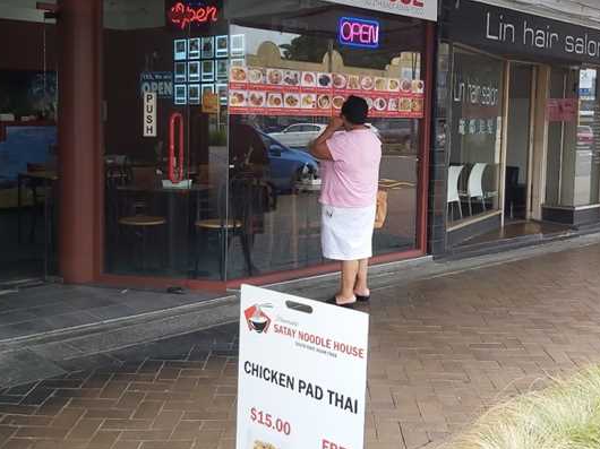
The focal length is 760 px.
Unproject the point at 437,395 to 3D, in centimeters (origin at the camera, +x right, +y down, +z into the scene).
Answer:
(85, 105, 473)

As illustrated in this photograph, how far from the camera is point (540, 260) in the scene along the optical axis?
9169 millimetres

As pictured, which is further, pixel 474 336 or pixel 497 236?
pixel 497 236

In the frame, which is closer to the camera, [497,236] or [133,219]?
[133,219]

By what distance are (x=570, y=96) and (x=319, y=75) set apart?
18.6 ft

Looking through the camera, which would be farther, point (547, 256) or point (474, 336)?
point (547, 256)

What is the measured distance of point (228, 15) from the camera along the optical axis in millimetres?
6469

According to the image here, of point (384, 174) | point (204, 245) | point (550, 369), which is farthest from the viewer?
point (384, 174)

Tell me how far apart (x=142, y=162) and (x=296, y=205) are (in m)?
1.53

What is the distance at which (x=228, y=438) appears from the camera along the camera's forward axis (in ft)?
13.4

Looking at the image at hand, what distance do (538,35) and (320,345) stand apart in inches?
332

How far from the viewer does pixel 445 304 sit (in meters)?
6.88

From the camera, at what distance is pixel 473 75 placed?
376 inches

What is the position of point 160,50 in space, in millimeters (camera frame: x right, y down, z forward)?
(-1220, -1523, 6626)

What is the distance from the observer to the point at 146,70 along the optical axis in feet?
22.0

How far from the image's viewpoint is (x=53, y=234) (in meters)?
7.65

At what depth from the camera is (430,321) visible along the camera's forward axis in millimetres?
6314

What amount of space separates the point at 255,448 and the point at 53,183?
552 centimetres

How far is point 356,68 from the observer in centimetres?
768

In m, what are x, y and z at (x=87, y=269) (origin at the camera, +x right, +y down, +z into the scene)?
(-1.93, 0.41, 7.03)

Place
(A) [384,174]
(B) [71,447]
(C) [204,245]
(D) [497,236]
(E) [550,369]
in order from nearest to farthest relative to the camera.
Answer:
(B) [71,447] < (E) [550,369] < (C) [204,245] < (A) [384,174] < (D) [497,236]

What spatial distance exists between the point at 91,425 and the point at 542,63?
910cm

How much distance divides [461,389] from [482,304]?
7.23 feet
